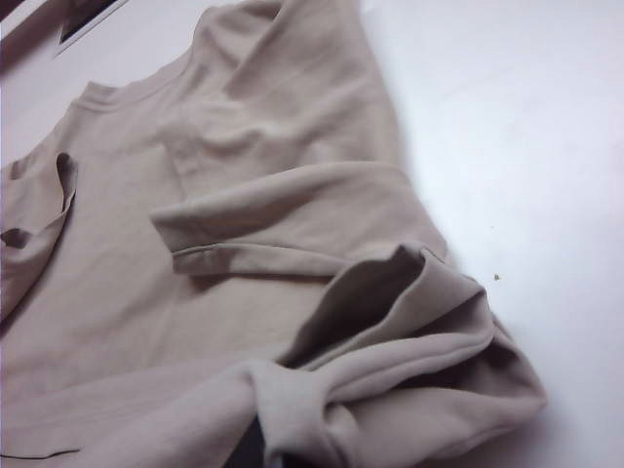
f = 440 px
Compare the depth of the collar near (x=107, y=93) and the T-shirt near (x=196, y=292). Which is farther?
The collar is deeper.
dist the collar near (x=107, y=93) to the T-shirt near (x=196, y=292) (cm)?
Just about 26.1 cm.
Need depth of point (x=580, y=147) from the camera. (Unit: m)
Somewhere near 0.192 m.
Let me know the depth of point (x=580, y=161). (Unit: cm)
The depth is 19.0 cm.
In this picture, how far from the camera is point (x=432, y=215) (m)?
That's 0.217 m.
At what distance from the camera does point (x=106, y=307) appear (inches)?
Point (x=106, y=307) sits about 12.8 in away.
